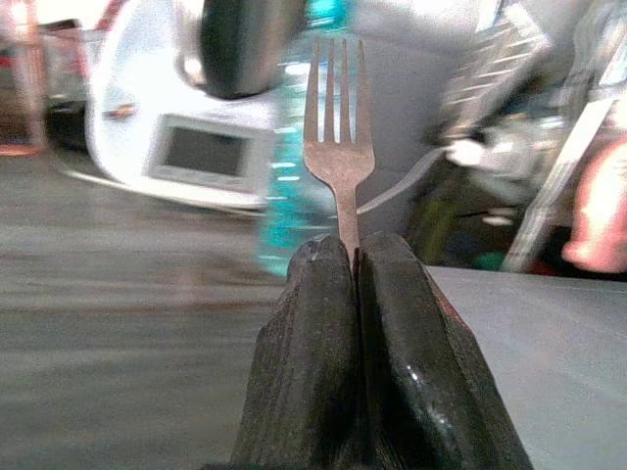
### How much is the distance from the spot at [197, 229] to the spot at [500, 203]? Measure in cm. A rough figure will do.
38 cm.

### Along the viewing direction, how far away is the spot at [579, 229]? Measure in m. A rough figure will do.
0.39 m.

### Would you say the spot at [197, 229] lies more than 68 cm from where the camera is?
No.

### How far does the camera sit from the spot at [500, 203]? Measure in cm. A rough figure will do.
51 cm.

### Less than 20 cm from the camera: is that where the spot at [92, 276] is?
No.

